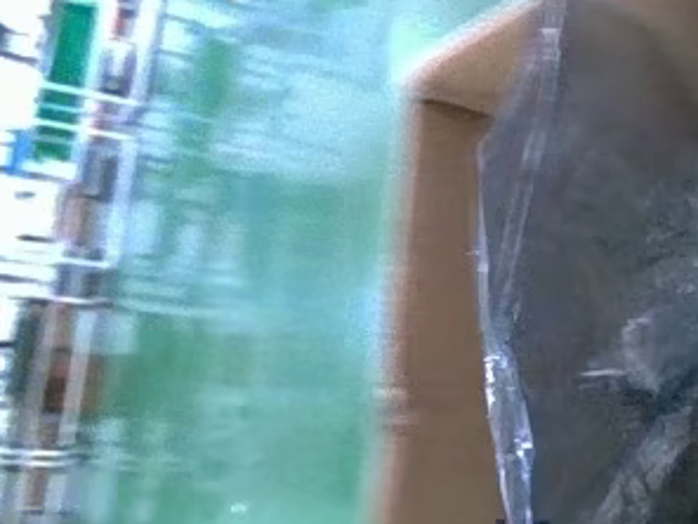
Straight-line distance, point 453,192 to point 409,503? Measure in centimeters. Around 9.9 centimetres, point to point.
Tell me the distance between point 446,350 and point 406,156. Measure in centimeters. They're about 6.4 centimetres apart.
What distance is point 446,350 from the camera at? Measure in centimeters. About 29.7 centimetres.
